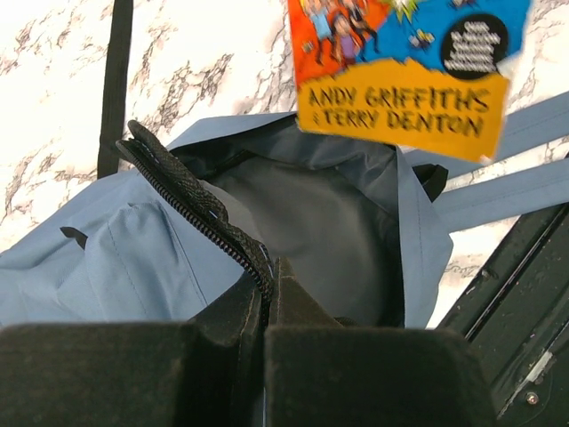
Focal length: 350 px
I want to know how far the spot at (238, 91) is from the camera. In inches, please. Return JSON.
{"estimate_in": 16.5}
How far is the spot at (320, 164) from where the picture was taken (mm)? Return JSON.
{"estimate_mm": 353}
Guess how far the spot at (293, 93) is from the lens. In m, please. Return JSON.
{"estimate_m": 0.411}
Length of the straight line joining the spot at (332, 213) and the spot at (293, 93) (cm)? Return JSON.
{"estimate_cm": 15.4}
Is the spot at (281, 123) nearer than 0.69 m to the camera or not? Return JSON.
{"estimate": true}
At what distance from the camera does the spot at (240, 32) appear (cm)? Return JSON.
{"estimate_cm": 42.6}
